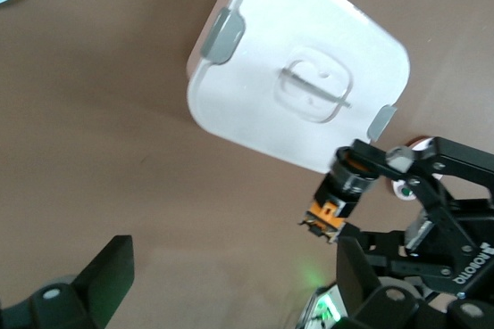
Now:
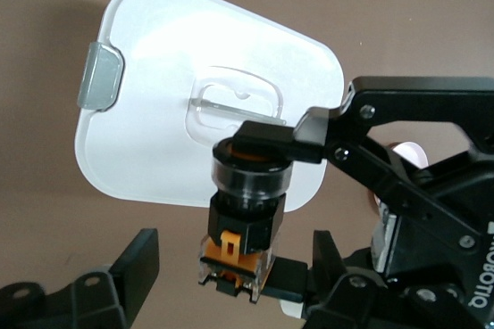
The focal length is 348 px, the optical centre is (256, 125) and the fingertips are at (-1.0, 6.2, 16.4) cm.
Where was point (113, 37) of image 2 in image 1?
[242, 8]
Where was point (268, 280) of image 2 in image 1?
[339, 232]
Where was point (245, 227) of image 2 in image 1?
[341, 203]
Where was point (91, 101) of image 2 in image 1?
[212, 55]
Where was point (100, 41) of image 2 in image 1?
[231, 8]
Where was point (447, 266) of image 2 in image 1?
[449, 257]
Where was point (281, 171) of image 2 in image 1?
[372, 180]
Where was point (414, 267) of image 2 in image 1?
[429, 252]
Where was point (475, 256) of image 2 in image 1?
[468, 257]
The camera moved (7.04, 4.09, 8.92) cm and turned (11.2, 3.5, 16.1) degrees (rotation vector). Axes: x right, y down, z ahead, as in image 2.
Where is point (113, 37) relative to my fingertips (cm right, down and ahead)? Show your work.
Same point in image 1: (242, 8)
Lens distortion: small
Corrected for the turn = (242, 8) rotated by (-11.2, -3.5, -16.1) degrees = (200, 90)
Shift in x = 200 − 113 = 87 px
Pixels from centre = 200 − 256 = -56 px
Depth = (focal length × move right − pixels from centre × move ahead) ÷ shift = (348 × 7.04 − (-56) × 8.92) ÷ 87 = (2449.92 − (-499.52)) ÷ 87 = 2949.44 ÷ 87 = 33.9 cm
Right of the camera = (x − centre x) × depth ÷ focal length = (113 − 256) × 33.9 ÷ 348 = -13.9 cm
Down from the camera = (y − centre y) × depth ÷ focal length = (37 − 125) × 33.9 ÷ 348 = -8.6 cm
From the fingertips = (right, down, depth) − fingertips = (-13.9, -8.6, 33.9) − (-1.0, 6.2, 16.4) = (-12.9, -14.8, 17.5) cm
Would closing now pinch that exact spot? no
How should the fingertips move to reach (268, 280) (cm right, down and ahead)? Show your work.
Same point in image 1: (339, 232)
Lens distortion: small
Corrected for the turn = (339, 232) rotated by (-11.2, -3.5, -16.1) degrees = (360, 282)
Shift in x = 360 − 268 = 92 px
Pixels from centre = 360 − 256 = 104 px
Depth = (focal length × move right − pixels from centre × move ahead) ÷ shift = (348 × 7.04 − 104 × 8.92) ÷ 92 = (2449.92 − 927.68) ÷ 92 = 1522.24 ÷ 92 = 16.5 cm
Right of the camera = (x − centre x) × depth ÷ focal length = (268 − 256) × 16.5 ÷ 348 = 0.6 cm
Down from the camera = (y − centre y) × depth ÷ focal length = (280 − 125) × 16.5 ÷ 348 = 7.3 cm
From the fingertips = (right, down, depth) − fingertips = (0.6, 7.3, 16.5) − (-1.0, 6.2, 16.4) = (1.6, 1.1, 0.1) cm
Would closing now pinch that exact spot? maybe
